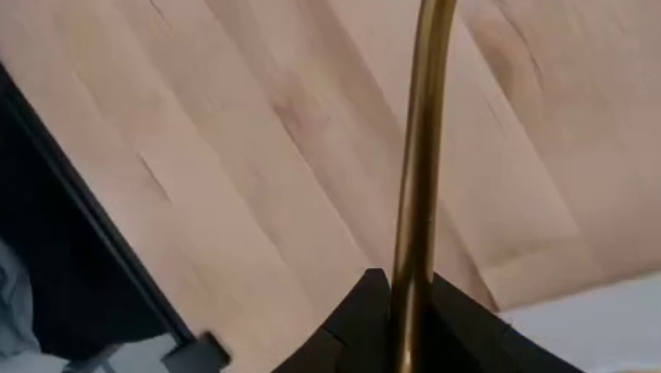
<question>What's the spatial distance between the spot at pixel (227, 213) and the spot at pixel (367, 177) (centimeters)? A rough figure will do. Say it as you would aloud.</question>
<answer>Nine centimetres</answer>
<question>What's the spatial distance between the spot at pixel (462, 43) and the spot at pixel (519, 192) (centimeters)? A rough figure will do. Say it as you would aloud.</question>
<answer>Six centimetres</answer>
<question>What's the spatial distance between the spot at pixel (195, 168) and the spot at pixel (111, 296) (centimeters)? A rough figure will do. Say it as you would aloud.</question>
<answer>Fourteen centimetres</answer>
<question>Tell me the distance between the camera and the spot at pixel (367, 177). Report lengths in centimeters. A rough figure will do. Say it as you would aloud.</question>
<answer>Twenty-one centimetres</answer>
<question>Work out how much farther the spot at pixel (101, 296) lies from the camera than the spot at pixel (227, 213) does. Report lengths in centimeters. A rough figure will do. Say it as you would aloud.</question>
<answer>Eight centimetres</answer>
